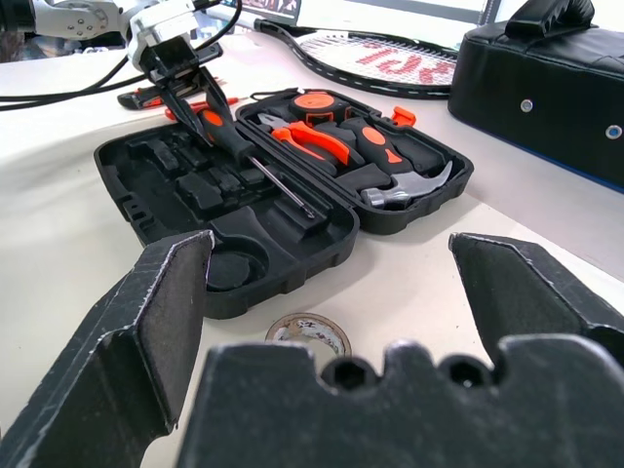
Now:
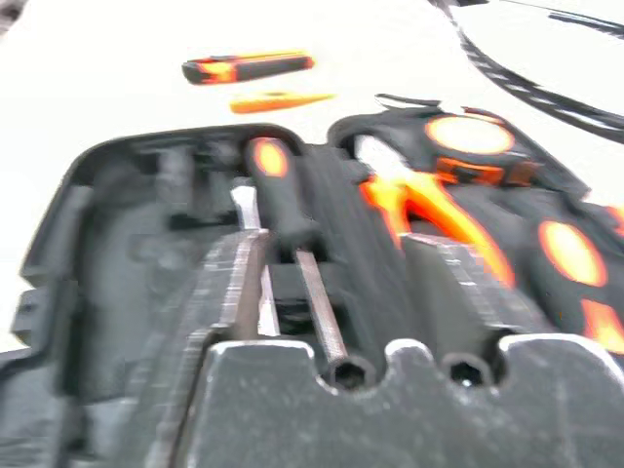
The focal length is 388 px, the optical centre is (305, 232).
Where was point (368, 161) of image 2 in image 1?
[267, 123]
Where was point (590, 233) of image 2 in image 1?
[382, 129]
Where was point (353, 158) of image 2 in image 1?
[259, 123]
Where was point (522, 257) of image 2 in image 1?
[354, 144]
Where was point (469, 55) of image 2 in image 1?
[302, 63]
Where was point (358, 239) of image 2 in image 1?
[276, 152]
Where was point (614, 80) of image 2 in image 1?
[388, 64]
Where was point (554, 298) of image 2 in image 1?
[371, 154]
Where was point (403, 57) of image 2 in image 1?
[260, 72]
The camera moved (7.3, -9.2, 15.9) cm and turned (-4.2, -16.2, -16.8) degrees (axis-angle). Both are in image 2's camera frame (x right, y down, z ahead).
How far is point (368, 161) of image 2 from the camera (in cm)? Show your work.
Same point in image 1: (267, 123)
Lens distortion: small
Corrected for the turn = (267, 123) rotated by (4.2, 16.2, 16.8) degrees = (416, 99)
Parallax in y = 99 − 161 = -62 px
Pixels from centre = 99 − 232 = -133 px
Depth = (focal length × move down − pixels from centre × move ahead) / parallax = (388 × (-9.2) − (-133) × 15.9) / (-62) = (-3569.6 − (-2114.7)) / (-62) = -1454.9 / (-62) = 23.5 cm
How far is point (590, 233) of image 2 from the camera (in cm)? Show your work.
Same point in image 1: (382, 129)
Lens distortion: small
Corrected for the turn = (382, 129) rotated by (4.2, 16.2, 16.8) degrees = (544, 132)
Parallax in y = 132 − 233 = -101 px
Pixels from centre = 132 − 232 = -100 px
Depth = (focal length × move down − pixels from centre × move ahead) / parallax = (388 × (-9.2) − (-100) × 15.9) / (-101) = (-3569.6 − (-1590)) / (-101) = -1979.6 / (-101) = 19.6 cm
